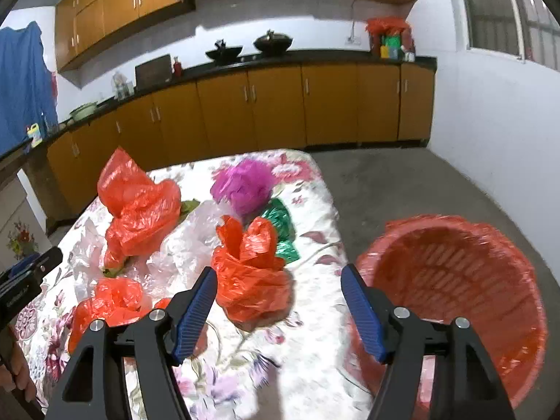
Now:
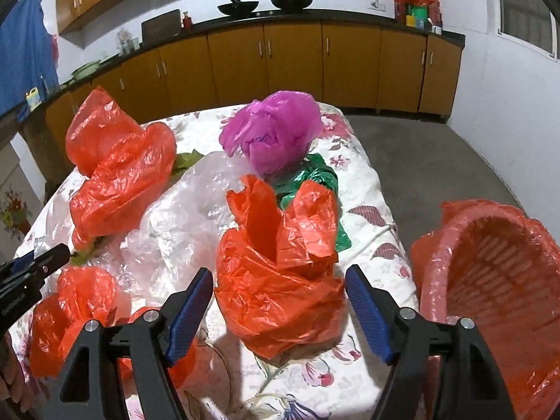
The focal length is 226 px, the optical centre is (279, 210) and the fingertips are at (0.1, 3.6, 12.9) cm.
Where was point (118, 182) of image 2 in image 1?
[144, 220]
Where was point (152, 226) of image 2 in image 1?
[169, 248]
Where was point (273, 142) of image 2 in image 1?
[246, 192]
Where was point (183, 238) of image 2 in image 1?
[189, 255]
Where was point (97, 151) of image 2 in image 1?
[123, 198]
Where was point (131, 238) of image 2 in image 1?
[154, 257]
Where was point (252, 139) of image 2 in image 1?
[232, 191]
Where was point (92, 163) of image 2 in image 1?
[119, 205]
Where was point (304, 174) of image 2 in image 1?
[267, 212]
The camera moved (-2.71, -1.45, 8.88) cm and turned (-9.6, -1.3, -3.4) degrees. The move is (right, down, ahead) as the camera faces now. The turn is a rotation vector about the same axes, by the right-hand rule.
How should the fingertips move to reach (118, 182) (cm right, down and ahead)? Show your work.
Match in image 1: (144, 220)
Lens distortion: too large to triangulate
Depth ≈ 14.3 cm
Right of the camera ≈ -12.7 cm
Down from the camera ≈ -2.3 cm
Offset = (right, down, depth) - fingertips = (-12.7, -2.3, 14.3) - (0.1, 3.6, 12.9) = (-12.8, -5.9, 1.4) cm
Between the fingers? no
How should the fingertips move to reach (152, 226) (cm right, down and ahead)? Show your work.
Match in image 1: (169, 248)
Lens distortion: too large to triangulate
Depth ≈ 14.1 cm
Right of the camera ≈ -9.0 cm
Down from the camera ≈ 1.1 cm
Offset = (right, down, depth) - fingertips = (-9.0, 1.1, 14.1) - (0.1, 3.6, 12.9) = (-9.1, -2.5, 1.2) cm
Between the fingers? no
